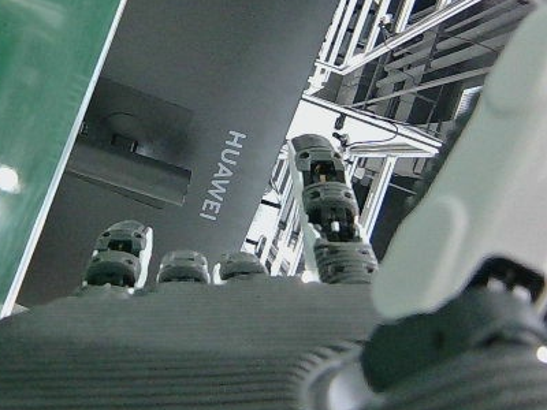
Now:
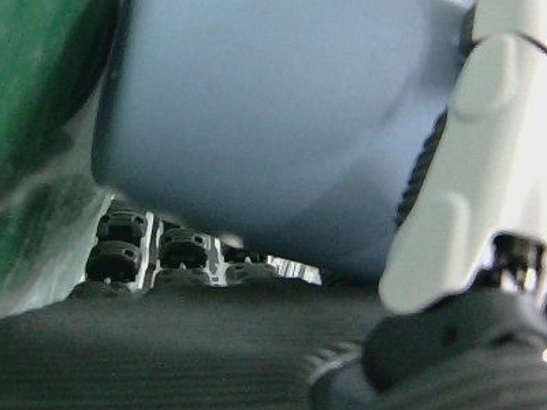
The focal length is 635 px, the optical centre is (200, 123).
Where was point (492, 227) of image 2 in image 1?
moved
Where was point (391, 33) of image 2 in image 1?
out of view
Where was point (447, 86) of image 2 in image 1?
out of view
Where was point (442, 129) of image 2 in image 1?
on the gripper
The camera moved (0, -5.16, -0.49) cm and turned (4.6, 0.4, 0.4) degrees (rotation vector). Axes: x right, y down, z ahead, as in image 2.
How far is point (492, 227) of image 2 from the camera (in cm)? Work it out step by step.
Match in image 1: it moved, so can't triangulate
Estimated depth ≈ 7.3 cm
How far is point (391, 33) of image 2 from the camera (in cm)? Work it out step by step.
Match in image 1: out of view, so can't triangulate
Estimated depth ≈ 12.1 cm
